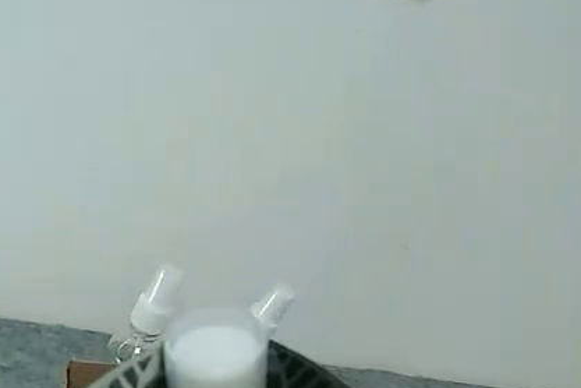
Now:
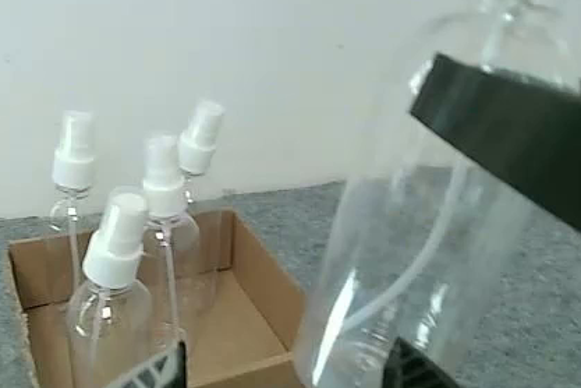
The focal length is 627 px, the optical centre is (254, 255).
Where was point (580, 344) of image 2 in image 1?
out of view
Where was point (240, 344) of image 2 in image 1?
out of view
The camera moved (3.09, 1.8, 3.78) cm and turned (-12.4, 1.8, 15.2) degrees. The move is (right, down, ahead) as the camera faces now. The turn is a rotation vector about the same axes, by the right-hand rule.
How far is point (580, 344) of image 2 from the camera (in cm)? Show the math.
Match in image 1: out of view, so can't triangulate
Depth by eye ≈ 47.4 cm
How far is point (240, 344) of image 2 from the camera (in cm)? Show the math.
Match in image 1: out of view, so can't triangulate
Depth by eye ≈ 45.3 cm
